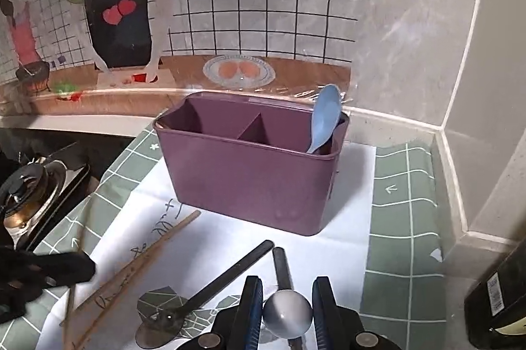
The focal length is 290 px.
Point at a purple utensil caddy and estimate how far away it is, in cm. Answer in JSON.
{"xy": [251, 172], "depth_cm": 26.3}
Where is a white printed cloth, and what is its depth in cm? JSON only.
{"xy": [336, 229], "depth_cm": 31.4}
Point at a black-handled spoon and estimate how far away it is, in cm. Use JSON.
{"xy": [213, 290], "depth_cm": 26.1}
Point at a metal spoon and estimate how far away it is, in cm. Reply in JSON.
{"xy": [288, 313], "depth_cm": 10.5}
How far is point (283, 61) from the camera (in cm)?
36.9
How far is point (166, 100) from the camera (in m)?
0.448
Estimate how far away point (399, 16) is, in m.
0.279
